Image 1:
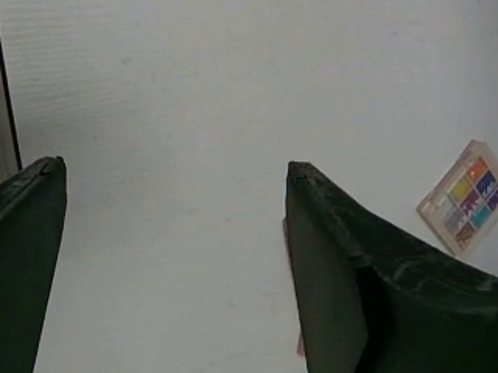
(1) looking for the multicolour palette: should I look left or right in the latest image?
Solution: right
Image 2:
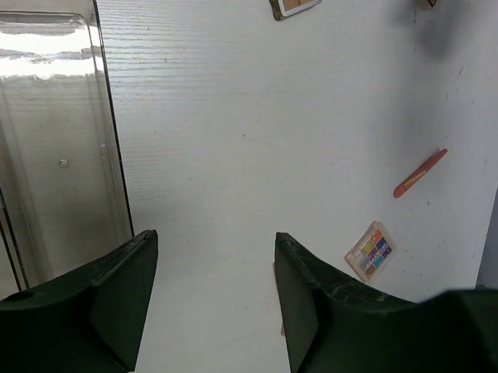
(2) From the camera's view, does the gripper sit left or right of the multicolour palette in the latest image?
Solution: left
